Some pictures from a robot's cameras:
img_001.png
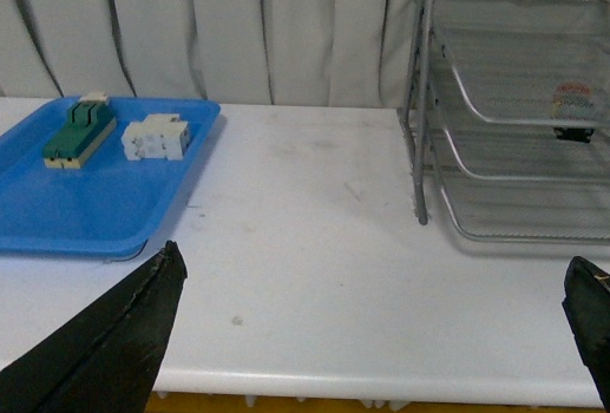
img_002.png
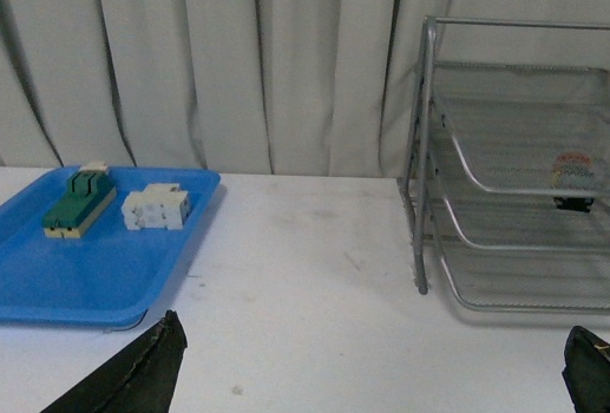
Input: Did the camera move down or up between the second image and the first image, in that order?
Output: down
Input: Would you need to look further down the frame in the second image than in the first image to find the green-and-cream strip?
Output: yes
